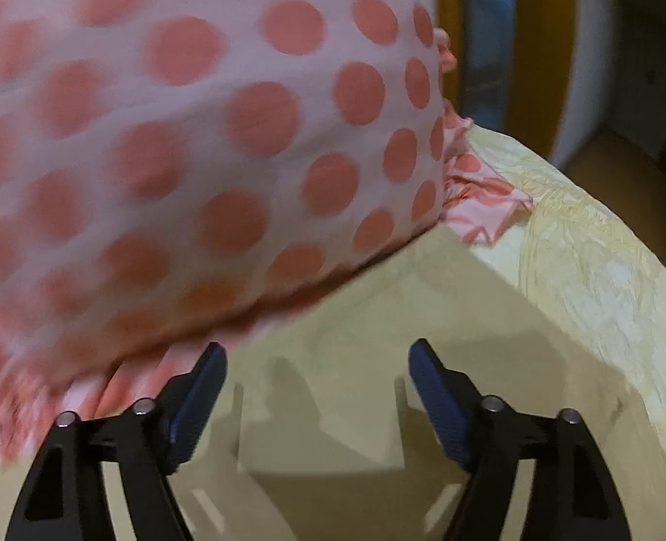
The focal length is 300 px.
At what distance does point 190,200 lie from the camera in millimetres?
85

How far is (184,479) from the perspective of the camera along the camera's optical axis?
0.381ft

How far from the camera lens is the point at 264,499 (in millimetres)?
112

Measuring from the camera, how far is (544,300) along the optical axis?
161mm

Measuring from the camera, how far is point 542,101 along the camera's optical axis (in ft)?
2.759

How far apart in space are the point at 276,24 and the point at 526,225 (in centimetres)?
21.8

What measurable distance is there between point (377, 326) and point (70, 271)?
0.152 m

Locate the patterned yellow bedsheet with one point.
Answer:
[609,291]

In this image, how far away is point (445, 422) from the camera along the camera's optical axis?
0.078m

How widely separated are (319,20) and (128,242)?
0.335 feet

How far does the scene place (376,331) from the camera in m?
0.164

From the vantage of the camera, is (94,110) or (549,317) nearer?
(94,110)

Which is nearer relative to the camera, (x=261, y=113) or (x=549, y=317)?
(x=261, y=113)

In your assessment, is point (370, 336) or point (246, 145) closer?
point (246, 145)

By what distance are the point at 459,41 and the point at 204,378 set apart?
106.4cm

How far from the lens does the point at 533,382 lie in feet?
0.432

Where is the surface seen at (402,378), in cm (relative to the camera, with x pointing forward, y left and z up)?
(14.8, -3.7, -5.7)

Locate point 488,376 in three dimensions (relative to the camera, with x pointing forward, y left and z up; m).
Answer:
(0.140, -0.086, -0.058)
